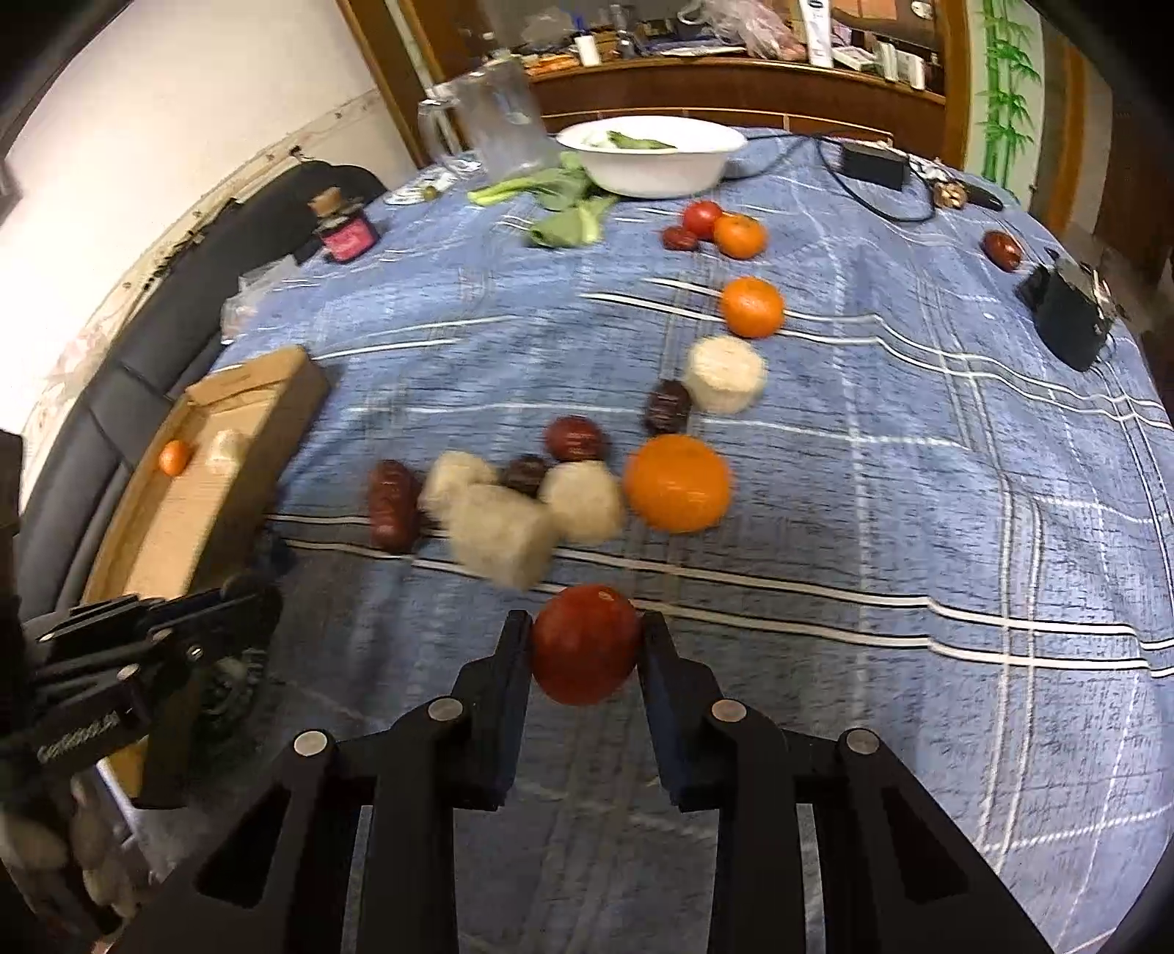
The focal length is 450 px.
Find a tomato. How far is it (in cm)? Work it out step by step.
Position in the image: (585, 634)
Opposite edges: (532, 644), (638, 644)
Size in the image = 638 - 532 = 106 px
Real size ≈ 2.6 cm
Distance from the camera = focal length * real size / size in the image = 450 * 2.6 / 106 = 11.0 cm
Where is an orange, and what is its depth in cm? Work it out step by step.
Position in the image: (674, 481)
Opposite edges: (624, 483), (730, 483)
Size in the image = 730 - 624 = 106 px
Real size ≈ 3.6 cm
Distance from the camera = focal length * real size / size in the image = 450 * 3.6 / 106 = 15.3 cm
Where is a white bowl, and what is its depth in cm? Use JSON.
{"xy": [687, 170], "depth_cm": 26.1}
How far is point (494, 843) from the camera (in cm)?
12.0
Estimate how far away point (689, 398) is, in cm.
18.1
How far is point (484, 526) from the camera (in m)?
0.146
